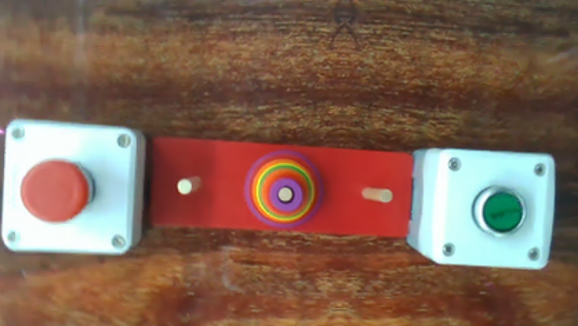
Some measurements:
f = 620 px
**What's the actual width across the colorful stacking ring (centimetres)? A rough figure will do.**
5

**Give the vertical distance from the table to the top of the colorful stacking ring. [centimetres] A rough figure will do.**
7

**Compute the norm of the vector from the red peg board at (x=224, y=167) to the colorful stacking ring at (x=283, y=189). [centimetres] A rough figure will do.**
7

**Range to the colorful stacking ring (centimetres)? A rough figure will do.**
37

